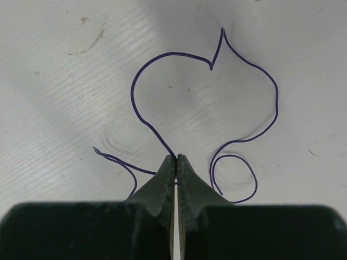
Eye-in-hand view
Query: Which one is closer up, point (76, 215) or point (308, 57)? Reply in plain English.
Result: Point (76, 215) is nearer the lens.
Query: what is distance between point (185, 179) and point (308, 57)
Reply in plain English.
Result: My estimate is 0.172 meters.
Query: Taking point (185, 179) as the closer one, how much farther is point (156, 118)? Reply in plain English.
Result: 0.114 meters more distance.
Query: Please tell me whether point (74, 28) or point (280, 118) is farther from the camera. Reply in plain English.
Result: Point (280, 118), it's more distant.
Query: What's the depth to point (58, 193)? Reply in plain English.
Result: Estimated at 0.245 meters.
